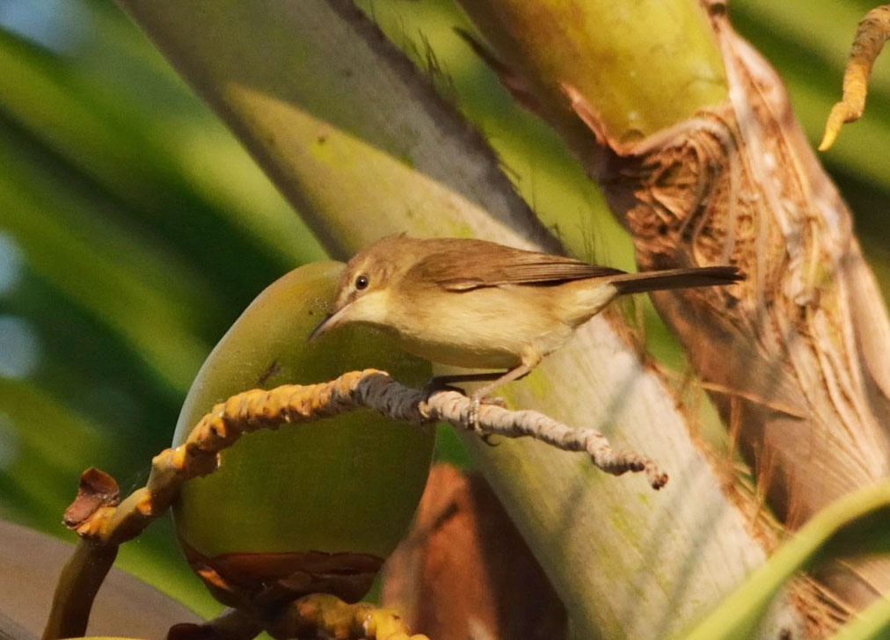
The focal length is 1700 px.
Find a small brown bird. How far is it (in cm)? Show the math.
Pixel: (487, 301)
Edge pixels: (334, 305), (740, 277)
Span in pixels = sqrt((740 - 334)**2 + (305 - 277)**2) = 407 px
Actual span ~ 12.8 cm
Depth = focal length * actual span / span in pixels = 1700 * 12.8 / 407 = 53.5 cm
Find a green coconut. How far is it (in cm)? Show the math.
Pixel: (302, 465)
Edge pixels: (294, 592), (315, 265)
Span in pixels = sqrt((315 - 294)**2 + (592 - 265)**2) = 328 px
Actual span ~ 10.0 cm
Depth = focal length * actual span / span in pixels = 1700 * 10.0 / 328 = 51.8 cm
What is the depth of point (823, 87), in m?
0.711
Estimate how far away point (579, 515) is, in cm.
52.0
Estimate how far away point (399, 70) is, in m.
0.572
